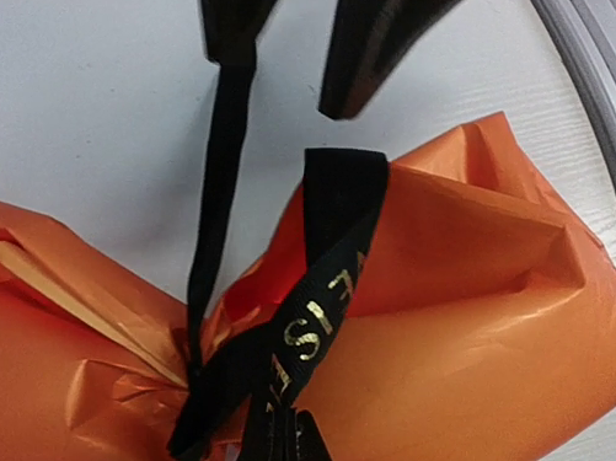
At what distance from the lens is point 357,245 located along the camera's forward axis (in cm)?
10.4

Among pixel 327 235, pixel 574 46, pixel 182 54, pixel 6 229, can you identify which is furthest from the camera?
pixel 182 54

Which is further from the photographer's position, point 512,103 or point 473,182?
point 512,103

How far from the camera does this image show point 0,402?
0.386ft

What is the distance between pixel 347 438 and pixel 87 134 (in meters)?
0.26

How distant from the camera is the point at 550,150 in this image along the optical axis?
7.47 inches

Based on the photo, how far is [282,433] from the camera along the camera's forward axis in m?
0.08

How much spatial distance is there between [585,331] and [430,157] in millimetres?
85

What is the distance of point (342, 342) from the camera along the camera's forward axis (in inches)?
4.55

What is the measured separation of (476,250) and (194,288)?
14.7cm

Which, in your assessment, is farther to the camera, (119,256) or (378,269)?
(119,256)

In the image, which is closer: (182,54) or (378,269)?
(378,269)

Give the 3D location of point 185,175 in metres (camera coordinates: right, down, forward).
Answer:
(-0.072, -0.032, 0.236)

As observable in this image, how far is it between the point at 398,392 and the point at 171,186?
0.18m

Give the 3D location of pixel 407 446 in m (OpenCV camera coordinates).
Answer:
(0.028, 0.060, 0.104)

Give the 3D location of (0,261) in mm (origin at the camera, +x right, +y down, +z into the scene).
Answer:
(-123, 14, 137)

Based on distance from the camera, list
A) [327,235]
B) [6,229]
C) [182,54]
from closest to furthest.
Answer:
[327,235] → [6,229] → [182,54]

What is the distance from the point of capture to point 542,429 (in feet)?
0.34

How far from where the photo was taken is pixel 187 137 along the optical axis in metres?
0.24

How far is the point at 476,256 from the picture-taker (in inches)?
4.97

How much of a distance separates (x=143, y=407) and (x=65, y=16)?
0.36m

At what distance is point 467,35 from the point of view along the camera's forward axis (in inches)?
8.46

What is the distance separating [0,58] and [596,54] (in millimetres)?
522
